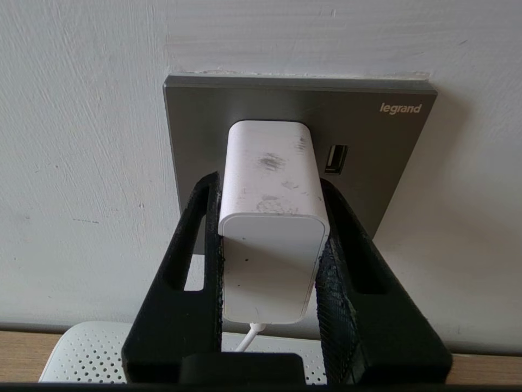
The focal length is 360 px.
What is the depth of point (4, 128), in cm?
13.6
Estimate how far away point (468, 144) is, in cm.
12.9
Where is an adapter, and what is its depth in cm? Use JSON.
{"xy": [273, 218], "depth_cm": 9.2}
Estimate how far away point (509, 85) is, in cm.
11.3
